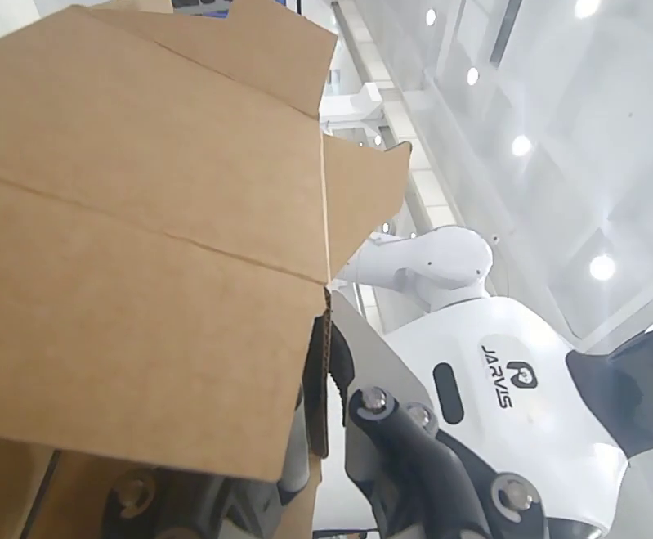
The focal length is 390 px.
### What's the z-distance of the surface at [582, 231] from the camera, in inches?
roughly 179.8in

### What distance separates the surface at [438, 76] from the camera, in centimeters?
roughly 633.1cm

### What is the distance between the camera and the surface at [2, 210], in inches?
roughly 2.4in

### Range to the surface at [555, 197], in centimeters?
roughly 485.0cm

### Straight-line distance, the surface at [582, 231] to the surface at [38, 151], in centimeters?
roughly 545.5cm

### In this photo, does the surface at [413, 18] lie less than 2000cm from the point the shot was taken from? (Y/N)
Y

